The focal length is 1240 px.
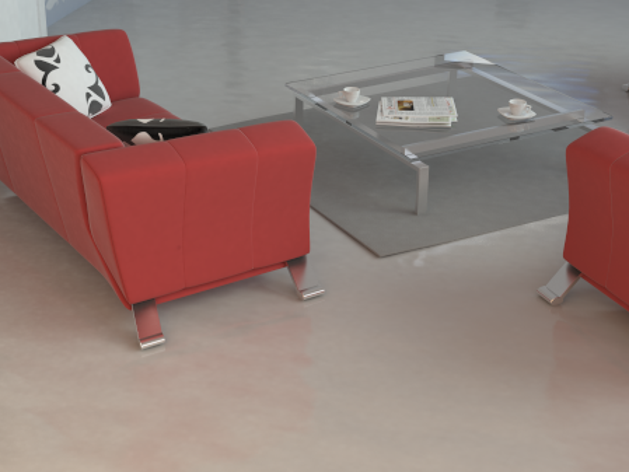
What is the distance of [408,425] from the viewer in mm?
4181

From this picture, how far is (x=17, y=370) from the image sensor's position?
4412 millimetres

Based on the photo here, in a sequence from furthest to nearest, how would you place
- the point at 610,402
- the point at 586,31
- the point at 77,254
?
the point at 586,31 → the point at 77,254 → the point at 610,402

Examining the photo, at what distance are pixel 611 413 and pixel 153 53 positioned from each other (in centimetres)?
439

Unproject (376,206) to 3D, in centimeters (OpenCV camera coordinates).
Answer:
(27, -13, 571)

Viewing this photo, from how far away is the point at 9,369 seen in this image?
4.42m

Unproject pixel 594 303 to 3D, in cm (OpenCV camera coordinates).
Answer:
(106, 26, 495)

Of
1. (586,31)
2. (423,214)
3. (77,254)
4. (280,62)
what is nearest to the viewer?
(77,254)

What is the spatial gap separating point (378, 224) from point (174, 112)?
1.78 m

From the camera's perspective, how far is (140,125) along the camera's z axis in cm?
470

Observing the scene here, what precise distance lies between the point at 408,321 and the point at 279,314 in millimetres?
488

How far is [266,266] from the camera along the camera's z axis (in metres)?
4.92

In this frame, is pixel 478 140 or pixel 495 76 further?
pixel 495 76

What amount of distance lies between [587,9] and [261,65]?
245 centimetres

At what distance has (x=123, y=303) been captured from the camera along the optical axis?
4.61 metres

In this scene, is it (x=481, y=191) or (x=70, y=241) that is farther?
(x=481, y=191)

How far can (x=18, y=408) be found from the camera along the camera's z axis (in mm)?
4198

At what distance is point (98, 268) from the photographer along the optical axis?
4.74 metres

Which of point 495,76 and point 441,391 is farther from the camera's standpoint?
point 495,76

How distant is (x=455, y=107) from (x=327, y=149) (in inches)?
27.0

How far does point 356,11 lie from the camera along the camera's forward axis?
8.62 metres

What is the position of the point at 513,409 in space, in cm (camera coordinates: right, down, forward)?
(65, 58, 428)

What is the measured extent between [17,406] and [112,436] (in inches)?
15.2
